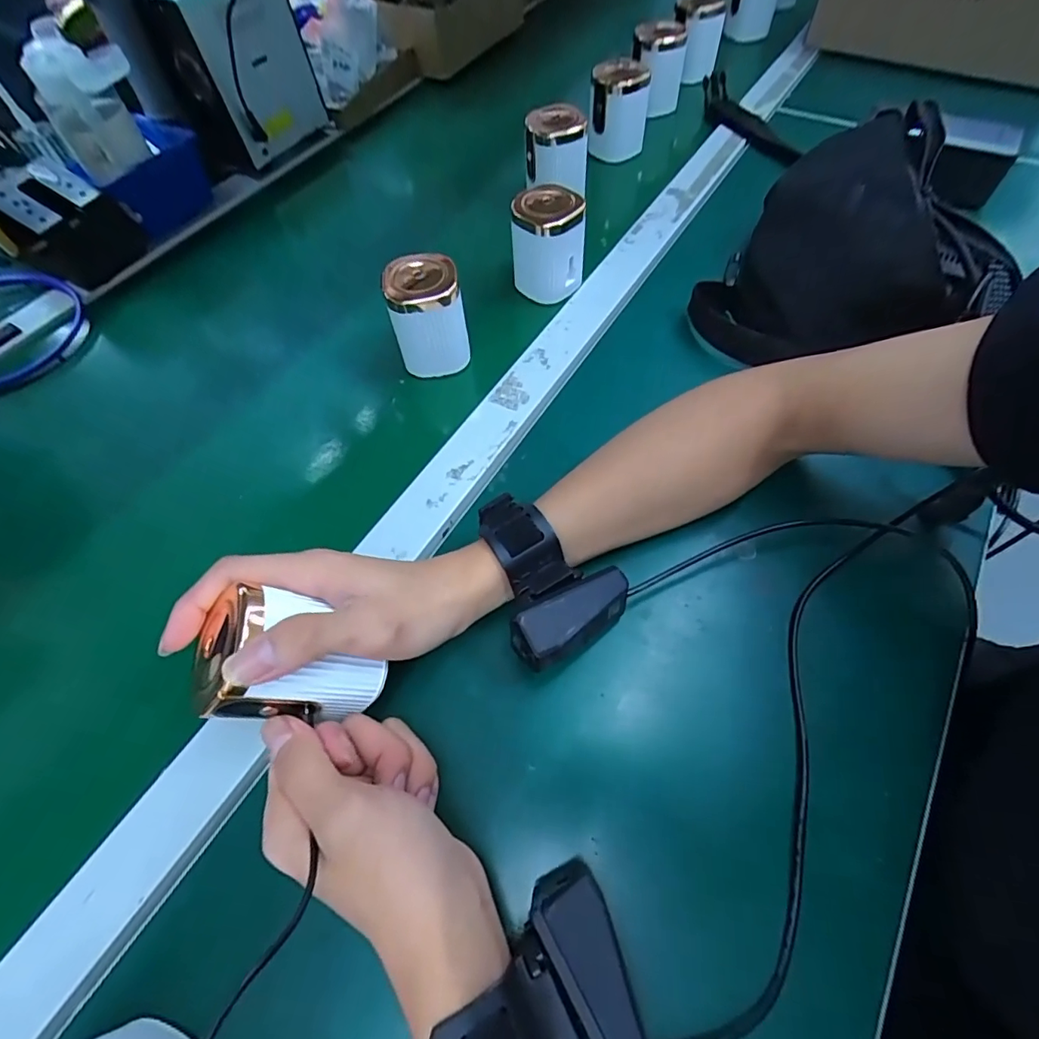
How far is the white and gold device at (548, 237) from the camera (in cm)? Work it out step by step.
Edges: (548, 183), (548, 305)
True size ≈ 10.2 cm
Apparent size = 305 - 183 = 122 px
Focal length ≈ 520 px
Distance from the camera = focal length * true size / apparent size = 520 * 10.2 / 122 = 43.5 cm
